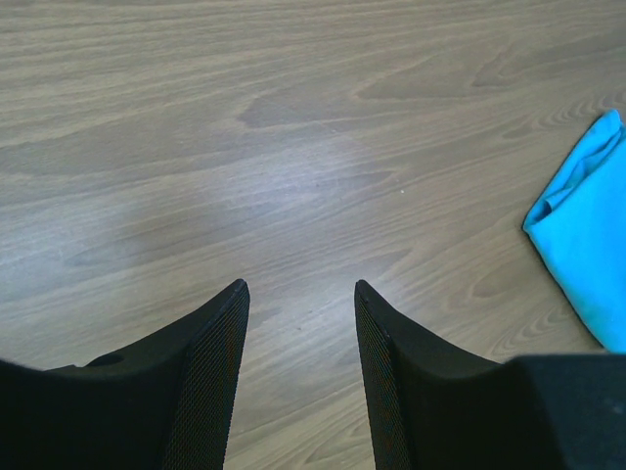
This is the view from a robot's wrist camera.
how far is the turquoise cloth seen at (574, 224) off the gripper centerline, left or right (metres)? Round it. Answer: right by 0.29
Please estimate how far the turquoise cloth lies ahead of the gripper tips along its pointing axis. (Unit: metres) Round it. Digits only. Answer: 0.20
